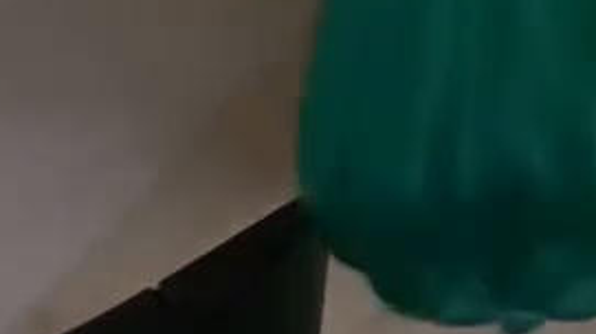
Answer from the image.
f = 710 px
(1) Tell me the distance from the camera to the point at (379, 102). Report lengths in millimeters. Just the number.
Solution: 90
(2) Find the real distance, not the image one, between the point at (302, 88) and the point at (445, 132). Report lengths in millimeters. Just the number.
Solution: 29
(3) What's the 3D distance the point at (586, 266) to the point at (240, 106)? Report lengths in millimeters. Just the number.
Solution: 55
